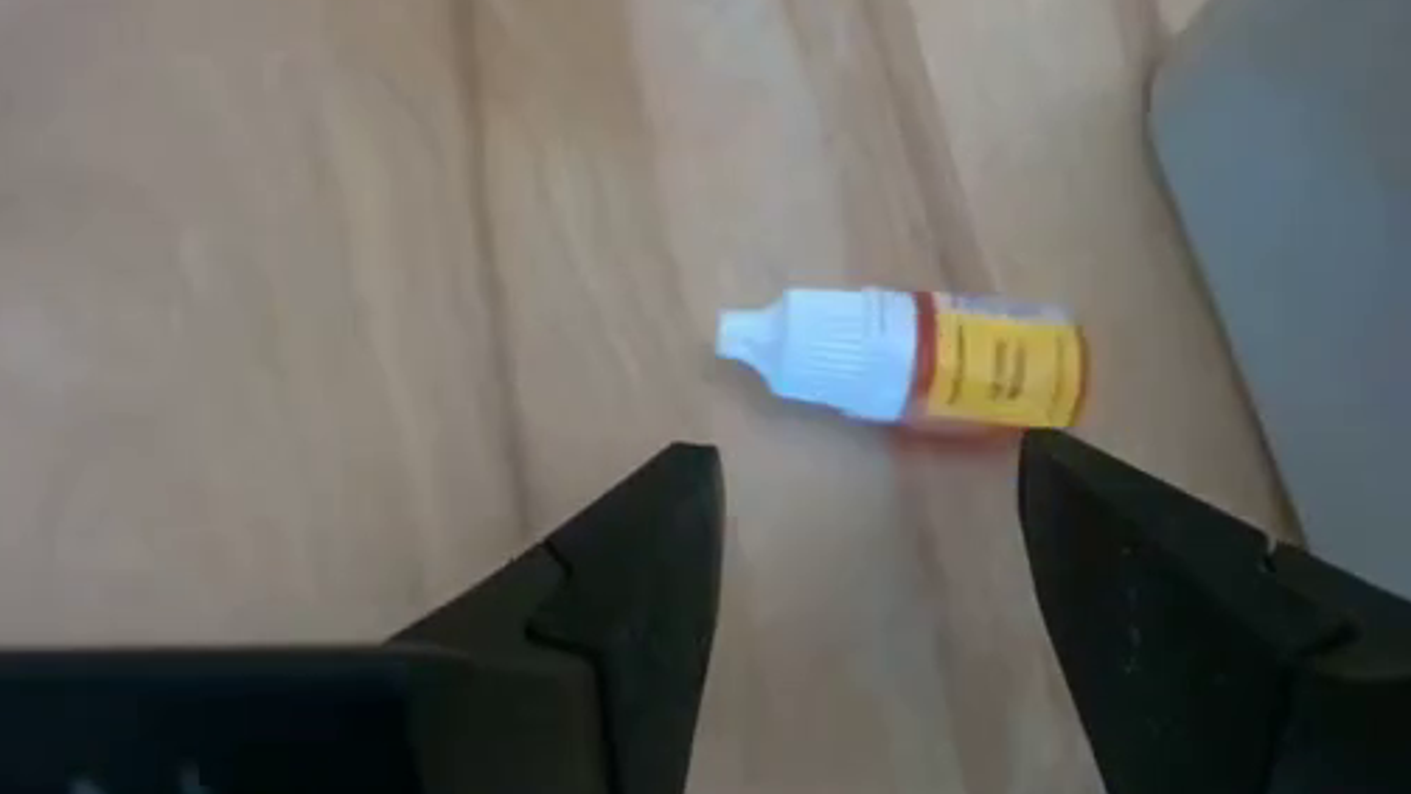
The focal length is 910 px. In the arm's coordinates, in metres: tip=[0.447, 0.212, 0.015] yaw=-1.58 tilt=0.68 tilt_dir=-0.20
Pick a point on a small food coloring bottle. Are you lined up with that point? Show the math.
Small food coloring bottle: at (910, 363)
Where the gripper would land if lowered straight down: (844, 479)
Gap right in the picture ≈ 0.007 m
Gap up in the picture ≈ 0.013 m
Picture right, in the arm's axes = (cos(yaw), sin(yaw)) = (cos(-1.58), sin(-1.58)) = (-0.009, -1.000)
Picture up, in the arm's axes = (-sin(yaw), cos(yaw)) = (1.000, -0.009)
Move = gap right × picture right + gap up × picture up = 0.007 × (-0.009, -1.000) + 0.013 × (1.000, -0.009) = (0.013, -0.007) m
Target = tip + move = (0.447, 0.212) + (0.013, -0.007) = (0.460, 0.205) m
Distance to move = √(0.013² + (-0.007)²) = 0.015 m
Lined up (within 0.02 m)? 0.015 < 0.02, so yes
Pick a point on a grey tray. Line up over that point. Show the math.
Grey tray: at (1373, 166)
Where the gripper would land if lowered straight down: (844, 479)
Gap right in the picture ≈ 0.055 m
Gap up in the picture ≈ 0.032 m
Picture right, in the arm's axes = (cos(yaw), sin(yaw)) = (cos(-1.58), sin(-1.58)) = (-0.009, -1.000)
Picture up, in the arm's axes = (-sin(yaw), cos(yaw)) = (1.000, -0.009)
Move = gap right × picture right + gap up × picture up = 0.055 × (-0.009, -1.000) + 0.032 × (1.000, -0.009) = (0.032, -0.055) m
Target = tip + move = (0.447, 0.212) + (0.032, -0.055) = (0.479, 0.157) m
Distance to move = √(0.032² + (-0.055)²) = 0.064 m
Lined up before moving (within 0.02 m)? 0.064 ≥ 0.02, so no
